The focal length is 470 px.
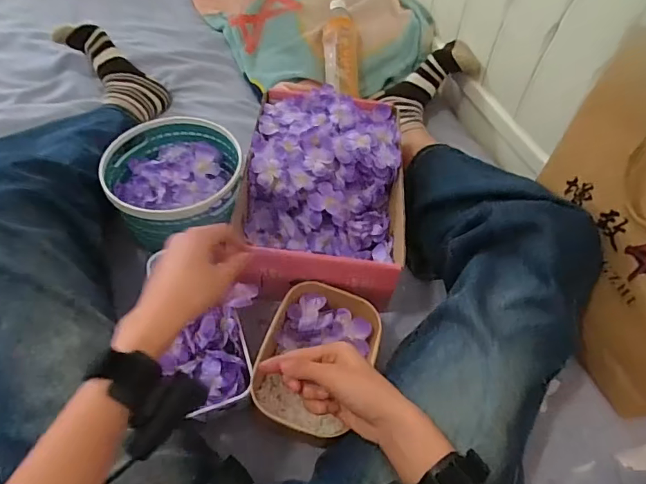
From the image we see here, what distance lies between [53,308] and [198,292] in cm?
15.9

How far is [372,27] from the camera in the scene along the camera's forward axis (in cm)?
88.6

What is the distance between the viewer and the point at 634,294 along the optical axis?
1.645 feet

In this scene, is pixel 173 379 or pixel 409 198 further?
pixel 409 198

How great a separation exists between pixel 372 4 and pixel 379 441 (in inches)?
31.75

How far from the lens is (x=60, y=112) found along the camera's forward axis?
79.6cm

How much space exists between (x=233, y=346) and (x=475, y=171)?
0.412 metres

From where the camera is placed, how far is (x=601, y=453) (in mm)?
517

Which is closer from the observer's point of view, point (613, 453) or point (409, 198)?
point (613, 453)

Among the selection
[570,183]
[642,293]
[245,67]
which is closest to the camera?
[642,293]

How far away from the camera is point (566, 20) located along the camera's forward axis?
0.617 m

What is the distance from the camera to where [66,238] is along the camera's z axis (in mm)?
511

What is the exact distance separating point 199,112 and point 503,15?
52.7 centimetres

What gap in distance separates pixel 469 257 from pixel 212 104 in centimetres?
55.8

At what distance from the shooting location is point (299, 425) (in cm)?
48.0

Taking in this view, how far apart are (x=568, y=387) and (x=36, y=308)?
57.7 cm

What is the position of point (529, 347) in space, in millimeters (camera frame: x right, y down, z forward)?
(204, 104, 463)

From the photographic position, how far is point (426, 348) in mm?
503

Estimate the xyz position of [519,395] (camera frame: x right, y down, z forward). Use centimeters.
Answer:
(18.8, 14.7, 44.7)

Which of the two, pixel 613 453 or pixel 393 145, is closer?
pixel 613 453

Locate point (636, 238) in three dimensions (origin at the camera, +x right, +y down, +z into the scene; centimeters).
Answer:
(33.1, -0.4, 49.4)

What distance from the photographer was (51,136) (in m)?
0.654

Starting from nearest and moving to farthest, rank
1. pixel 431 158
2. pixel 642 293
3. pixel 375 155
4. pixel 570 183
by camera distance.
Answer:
pixel 642 293 → pixel 570 183 → pixel 375 155 → pixel 431 158
